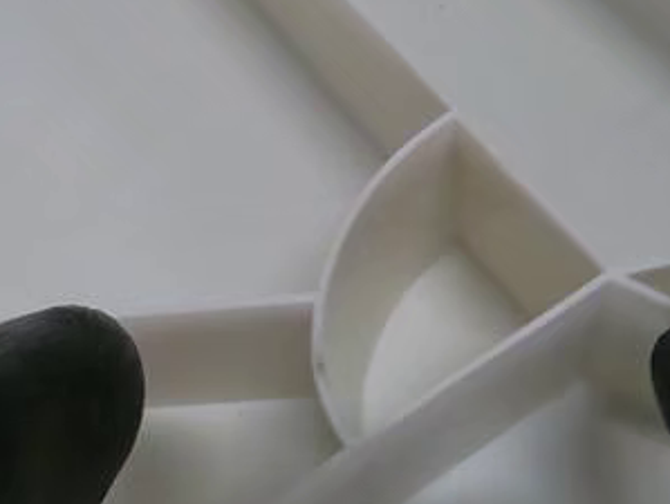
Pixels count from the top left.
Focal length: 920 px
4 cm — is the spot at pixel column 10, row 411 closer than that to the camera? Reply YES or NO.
NO

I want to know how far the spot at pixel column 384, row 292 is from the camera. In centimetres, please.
12.8 cm

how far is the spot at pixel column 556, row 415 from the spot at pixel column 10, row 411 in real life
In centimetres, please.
6.9 cm

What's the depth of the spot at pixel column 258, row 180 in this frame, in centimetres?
14.2 cm

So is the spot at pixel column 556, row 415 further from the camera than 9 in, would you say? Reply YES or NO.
NO

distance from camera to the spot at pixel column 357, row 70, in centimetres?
14.8 cm

